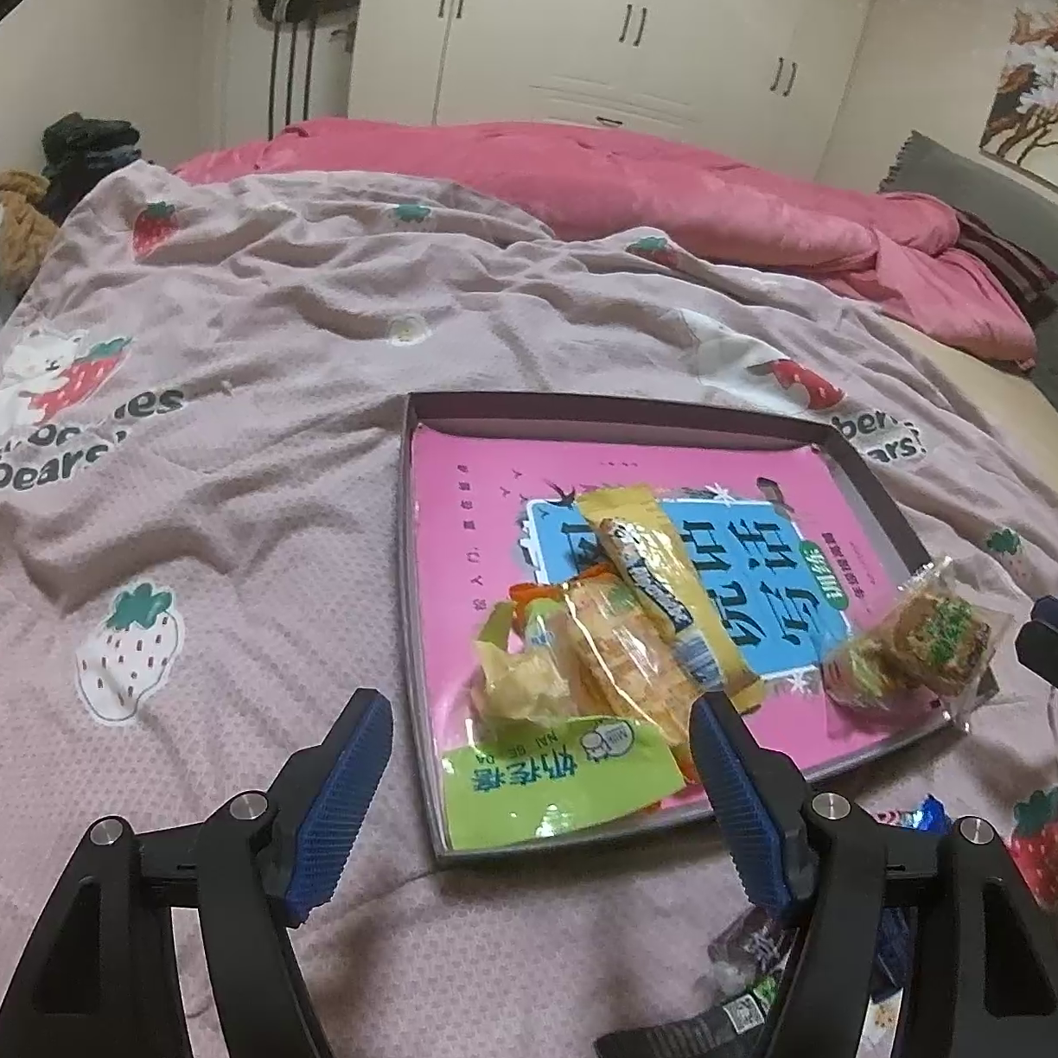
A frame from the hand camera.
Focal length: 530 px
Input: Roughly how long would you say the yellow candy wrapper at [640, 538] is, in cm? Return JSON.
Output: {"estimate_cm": 11.8}
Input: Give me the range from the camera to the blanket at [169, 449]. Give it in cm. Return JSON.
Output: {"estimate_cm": 22.7}
